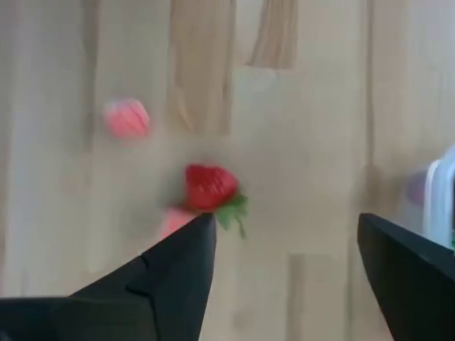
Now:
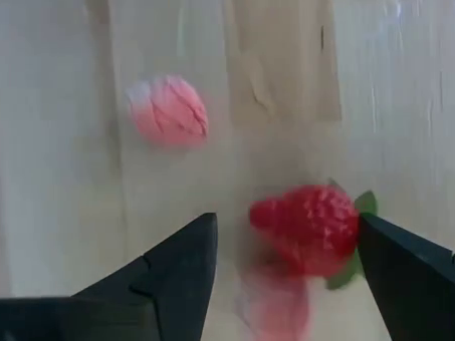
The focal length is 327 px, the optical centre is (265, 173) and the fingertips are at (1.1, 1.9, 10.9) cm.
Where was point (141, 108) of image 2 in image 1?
[111, 116]
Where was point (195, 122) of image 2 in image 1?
[142, 126]
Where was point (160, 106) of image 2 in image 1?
[123, 116]
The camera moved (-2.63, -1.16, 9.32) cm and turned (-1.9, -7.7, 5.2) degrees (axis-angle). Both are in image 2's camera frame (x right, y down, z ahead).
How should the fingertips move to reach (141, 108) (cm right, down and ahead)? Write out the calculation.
In image 1: (111, 116)
Lens distortion: small
Corrected for the turn = (111, 116) rotated by (1.9, 7.7, -5.2) degrees = (156, 120)
Parallax in x = 156 − 141 = 15 px
Pixels from centre = 156 − 265 = -109 px
Depth = (focal length × move right − pixels from centre × move ahead) / parallax = (327 × (-2.63) − (-109) × 9.32) / 15 = (-860.01 − (-1015.88)) / 15 = 155.87 / 15 = 10.4 cm
Right of the camera = (x − centre x) × depth / focal length = (141 − 265) × 10.4 / 327 = -3.9 cm
Down from the camera = (y − centre y) × depth / focal length = (108 − 173) × 10.4 / 327 = -2.1 cm
Offset = (right, down, depth) − fingertips = (-3.9, -2.1, 10.4) − (1.1, 1.9, 10.9) = (-5.0, -4.0, -0.5) cm
Between the fingers? no
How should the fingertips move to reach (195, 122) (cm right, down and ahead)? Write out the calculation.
In image 1: (142, 126)
Lens distortion: small
Corrected for the turn = (142, 126) rotated by (1.9, 7.7, -5.2) degrees = (185, 126)
Parallax in x = 185 − 195 = -10 px
Pixels from centre = 185 − 265 = -80 px
Depth = (focal length × move right − pixels from centre × move ahead) / parallax = (327 × (-2.63) − (-80) × 9.32) / (-10) = (-860.01 − (-745.6)) / (-10) = -114.41 / (-10) = 11.4 cm
Right of the camera = (x − centre x) × depth / focal length = (195 − 265) × 11.4 / 327 = -2.4 cm
Down from the camera = (y − centre y) × depth / focal length = (122 − 173) × 11.4 / 327 = -1.8 cm
Offset = (right, down, depth) − fingertips = (-2.4, -1.8, 11.4) − (1.1, 1.9, 10.9) = (-3.5, -3.7, 0.5) cm
Between the fingers? no
